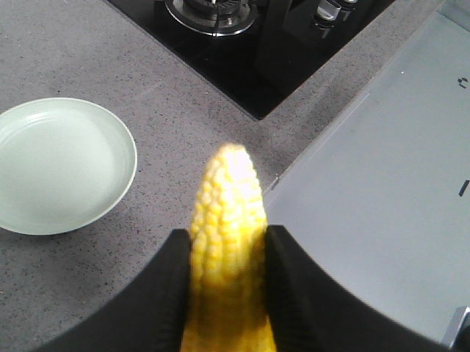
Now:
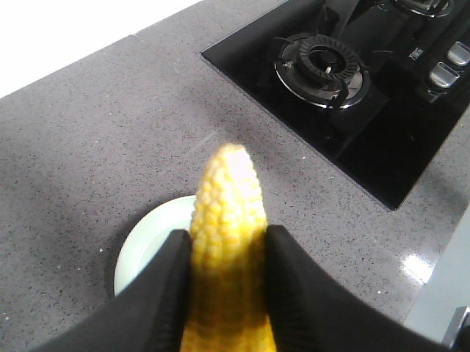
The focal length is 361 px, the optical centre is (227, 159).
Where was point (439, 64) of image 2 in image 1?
out of view
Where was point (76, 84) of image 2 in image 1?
out of view
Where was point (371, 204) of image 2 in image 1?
[239, 115]
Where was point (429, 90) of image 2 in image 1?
[316, 23]
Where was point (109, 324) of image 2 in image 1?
on the gripper
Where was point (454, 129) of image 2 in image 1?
[336, 56]
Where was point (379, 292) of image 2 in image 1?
hidden
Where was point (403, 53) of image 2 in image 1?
out of view
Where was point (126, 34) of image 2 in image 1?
out of view
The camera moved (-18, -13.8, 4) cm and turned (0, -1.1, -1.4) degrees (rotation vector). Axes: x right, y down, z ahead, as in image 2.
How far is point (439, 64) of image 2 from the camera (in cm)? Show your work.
Same point in image 1: out of view, so can't triangulate
Depth by eye ≈ 70.3 cm
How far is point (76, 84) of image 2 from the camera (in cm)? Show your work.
Same point in image 1: out of view, so can't triangulate
Depth by eye ≈ 57.1 cm
